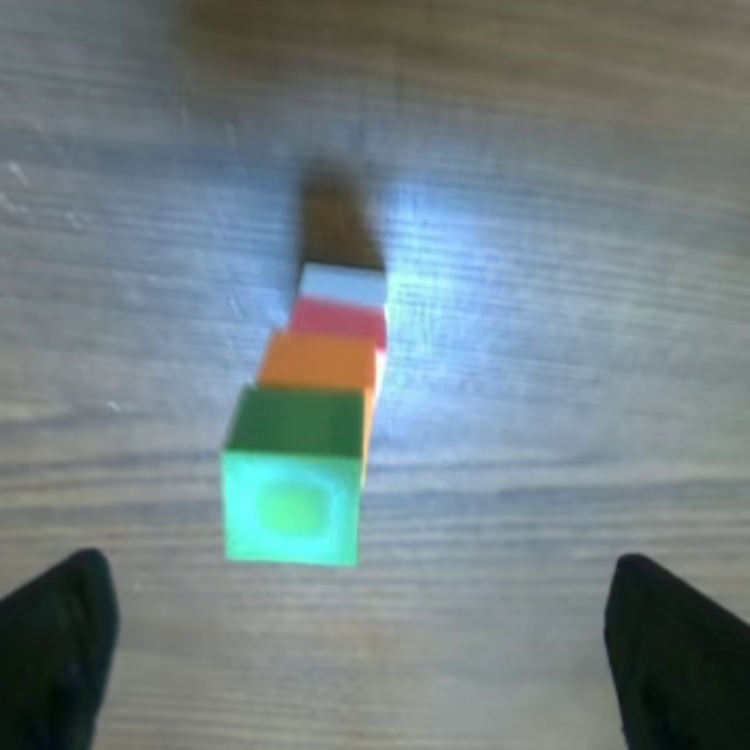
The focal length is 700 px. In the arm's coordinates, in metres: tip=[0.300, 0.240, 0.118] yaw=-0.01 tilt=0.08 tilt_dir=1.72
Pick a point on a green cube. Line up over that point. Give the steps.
Green cube: at (293, 443)
Spot straight below the gripper: (368, 430)
Offset right in the picture ≈ -0.014 m
Offset up in the picture ≈ 0.000 m
Picture right, in the arm's axes = (cos(yaw), sin(yaw)) = (cos(-0.01), sin(-0.01)) = (1.000, -0.010)
Picture up, in the arm's axes = (-sin(yaw), cos(yaw)) = (0.010, 1.000)
Move = offset right × picture right + offset up × picture up = -0.014 × (1.000, -0.010) + 0.000 × (0.010, 1.000) = (-0.014, 0.000) m
Target = tip + move = (0.300, 0.240) + (-0.014, 0.000) = (0.286, 0.240) m
Distance to move = √((-0.014)² + 0.000²) = 0.014 m
Lined up before the move (within 0.02 m)? 0.014 < 0.02, so yes
